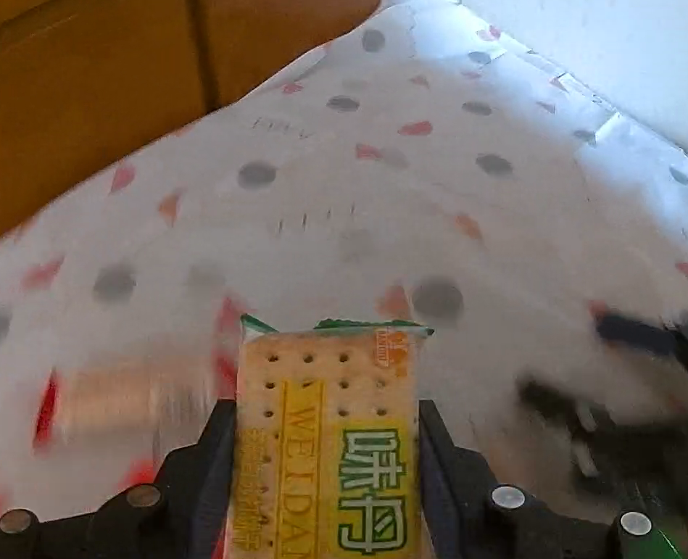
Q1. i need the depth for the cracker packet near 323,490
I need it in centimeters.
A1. Estimated at 9.3 centimeters.

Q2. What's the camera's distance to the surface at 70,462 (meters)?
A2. Maybe 0.186 meters.

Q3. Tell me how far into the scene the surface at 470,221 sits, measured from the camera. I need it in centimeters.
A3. 30.5 centimeters, roughly.

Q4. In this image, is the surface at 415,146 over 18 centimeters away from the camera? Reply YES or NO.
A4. YES

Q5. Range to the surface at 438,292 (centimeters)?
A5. Looks like 26.3 centimeters.

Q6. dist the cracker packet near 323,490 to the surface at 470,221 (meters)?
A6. They're about 0.248 meters apart.

